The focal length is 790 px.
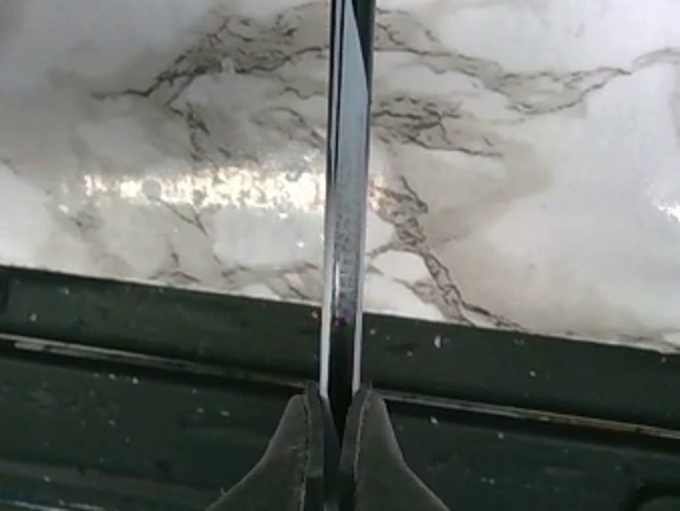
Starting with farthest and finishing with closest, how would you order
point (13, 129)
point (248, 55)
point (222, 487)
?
point (222, 487)
point (13, 129)
point (248, 55)

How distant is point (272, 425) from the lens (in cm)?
27.8

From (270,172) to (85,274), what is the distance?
0.250ft

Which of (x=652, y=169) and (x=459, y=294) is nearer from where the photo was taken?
(x=652, y=169)

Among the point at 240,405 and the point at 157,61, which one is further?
the point at 240,405

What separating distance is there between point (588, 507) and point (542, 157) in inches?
4.79

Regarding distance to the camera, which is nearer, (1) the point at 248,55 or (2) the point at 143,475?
(1) the point at 248,55

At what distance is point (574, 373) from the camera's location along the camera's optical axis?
252 millimetres

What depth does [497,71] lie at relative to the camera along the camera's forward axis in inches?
8.92

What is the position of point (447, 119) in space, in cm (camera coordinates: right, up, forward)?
(3.2, 3.9, 23.3)

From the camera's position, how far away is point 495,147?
0.764ft

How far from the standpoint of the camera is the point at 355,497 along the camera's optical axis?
94 millimetres

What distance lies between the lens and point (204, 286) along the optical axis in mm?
264

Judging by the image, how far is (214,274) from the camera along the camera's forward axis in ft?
0.862

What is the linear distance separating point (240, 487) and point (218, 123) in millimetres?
165

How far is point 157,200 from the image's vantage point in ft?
0.849

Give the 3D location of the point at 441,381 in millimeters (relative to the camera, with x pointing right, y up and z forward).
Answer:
(34, -42, 263)

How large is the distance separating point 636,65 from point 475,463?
0.137 m

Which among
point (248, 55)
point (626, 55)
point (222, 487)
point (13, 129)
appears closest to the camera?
point (626, 55)

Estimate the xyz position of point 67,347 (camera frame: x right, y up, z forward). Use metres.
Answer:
(-0.098, -0.033, 0.287)

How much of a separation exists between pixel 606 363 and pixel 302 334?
0.100m

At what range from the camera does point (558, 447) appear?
0.258 meters
